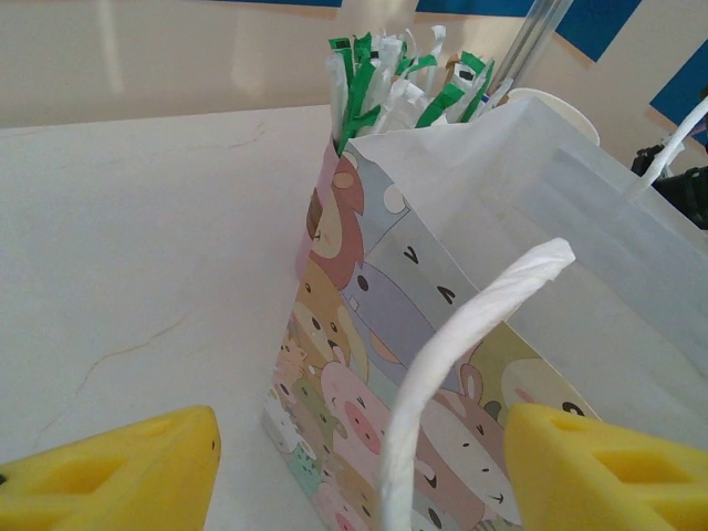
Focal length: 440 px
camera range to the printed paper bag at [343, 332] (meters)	0.179
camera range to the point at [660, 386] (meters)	0.208
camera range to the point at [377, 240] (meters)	0.141
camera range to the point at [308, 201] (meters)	0.503
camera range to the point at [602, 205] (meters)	0.191
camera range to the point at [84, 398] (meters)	0.314
